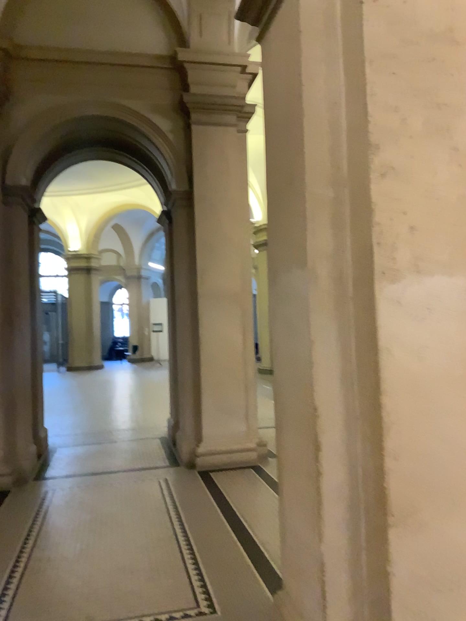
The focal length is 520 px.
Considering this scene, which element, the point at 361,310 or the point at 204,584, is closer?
the point at 361,310

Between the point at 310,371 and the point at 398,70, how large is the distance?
1.22 meters

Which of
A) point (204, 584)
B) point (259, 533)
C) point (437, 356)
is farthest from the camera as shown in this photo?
point (259, 533)

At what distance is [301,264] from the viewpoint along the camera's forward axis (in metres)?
2.28

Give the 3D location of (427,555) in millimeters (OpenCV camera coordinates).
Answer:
(732, 944, 1938)

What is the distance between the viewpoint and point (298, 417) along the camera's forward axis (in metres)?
2.24

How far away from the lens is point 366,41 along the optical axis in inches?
77.4

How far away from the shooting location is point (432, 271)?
78.7 inches

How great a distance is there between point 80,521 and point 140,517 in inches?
18.8

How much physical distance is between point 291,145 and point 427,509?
1586 mm

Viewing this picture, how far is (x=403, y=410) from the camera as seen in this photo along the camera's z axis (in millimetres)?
1938

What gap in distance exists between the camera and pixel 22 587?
10.4 feet

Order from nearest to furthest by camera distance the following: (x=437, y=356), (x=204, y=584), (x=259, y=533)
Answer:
(x=437, y=356)
(x=204, y=584)
(x=259, y=533)

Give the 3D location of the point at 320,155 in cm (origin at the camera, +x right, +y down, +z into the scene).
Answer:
(36, -61, 212)

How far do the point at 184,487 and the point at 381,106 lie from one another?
13.1 ft

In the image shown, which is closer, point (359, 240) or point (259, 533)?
point (359, 240)

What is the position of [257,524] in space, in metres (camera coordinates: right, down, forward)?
(0.20, 1.71, 4.02)

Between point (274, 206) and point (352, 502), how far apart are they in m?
1.31

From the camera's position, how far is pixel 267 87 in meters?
2.33

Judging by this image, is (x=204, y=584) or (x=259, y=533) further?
(x=259, y=533)

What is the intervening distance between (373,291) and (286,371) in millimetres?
599

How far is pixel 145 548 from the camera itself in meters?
3.65

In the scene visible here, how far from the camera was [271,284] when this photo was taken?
2424mm
